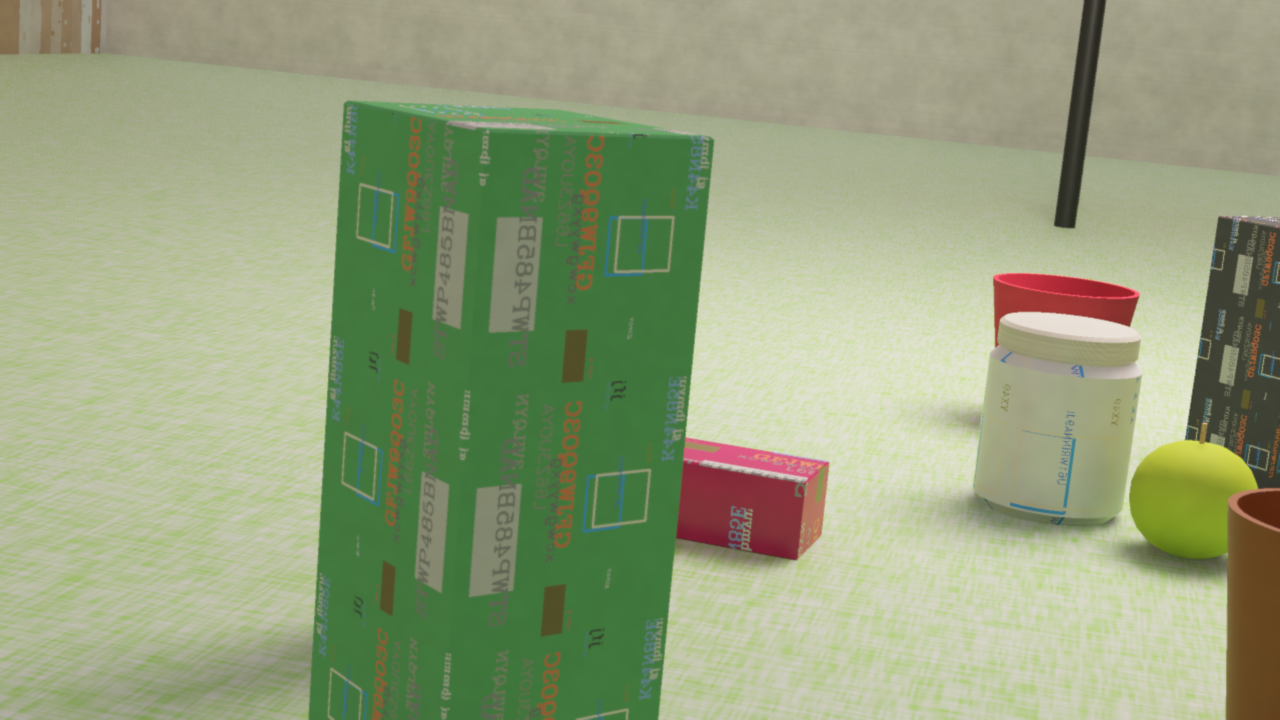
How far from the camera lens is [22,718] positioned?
592 mm

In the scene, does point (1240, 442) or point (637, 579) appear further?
point (1240, 442)

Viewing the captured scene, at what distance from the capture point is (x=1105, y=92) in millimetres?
3922

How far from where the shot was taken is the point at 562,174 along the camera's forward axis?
1.466ft

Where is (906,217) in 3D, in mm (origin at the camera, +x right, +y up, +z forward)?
(343, 184, 2365)

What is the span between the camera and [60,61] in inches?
157.11

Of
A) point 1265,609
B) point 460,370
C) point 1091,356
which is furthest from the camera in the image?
point 1091,356

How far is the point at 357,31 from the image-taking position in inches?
169.51

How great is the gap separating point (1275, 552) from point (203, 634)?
1.255 feet

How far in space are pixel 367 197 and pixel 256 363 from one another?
0.695 meters

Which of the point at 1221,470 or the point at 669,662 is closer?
the point at 669,662

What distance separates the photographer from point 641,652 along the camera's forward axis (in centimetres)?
49.5

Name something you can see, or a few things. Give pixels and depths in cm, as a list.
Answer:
- jar [1058,419]: 92.5 cm

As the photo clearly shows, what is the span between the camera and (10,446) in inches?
35.84

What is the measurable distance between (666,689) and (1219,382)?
0.539 m

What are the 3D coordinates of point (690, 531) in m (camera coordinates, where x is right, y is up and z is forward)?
(0.023, -0.080, 0.853)

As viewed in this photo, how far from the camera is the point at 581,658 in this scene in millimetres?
483

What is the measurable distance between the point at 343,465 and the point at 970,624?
1.189 feet
